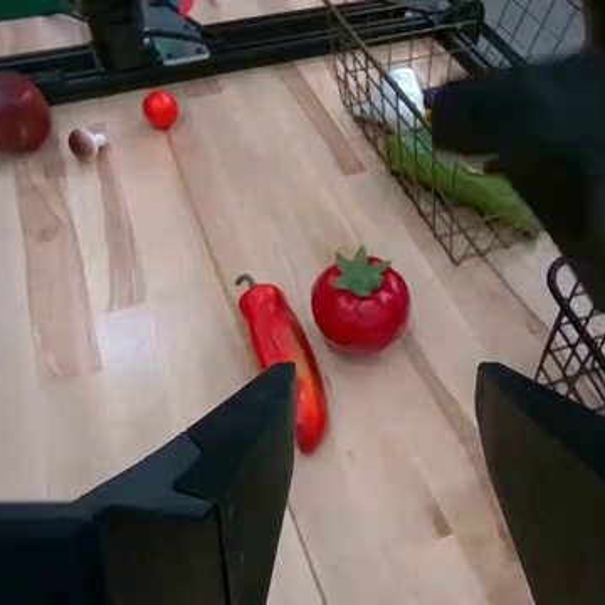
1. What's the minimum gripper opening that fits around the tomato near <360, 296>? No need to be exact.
Around 7 cm across.
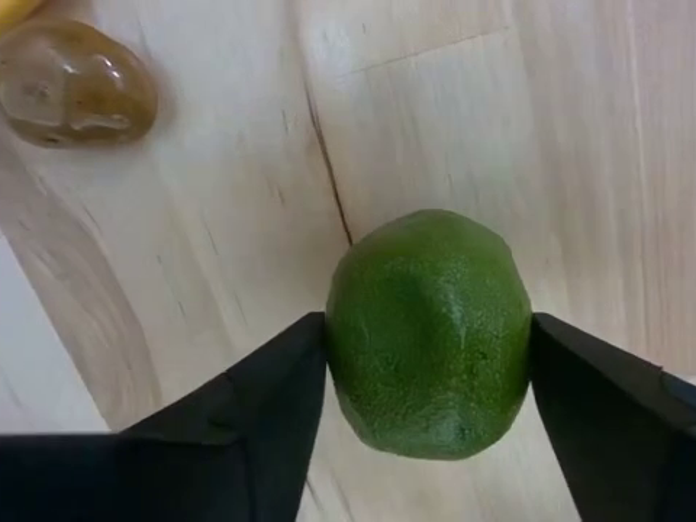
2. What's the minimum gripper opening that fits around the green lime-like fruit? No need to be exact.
Around 4 cm across.
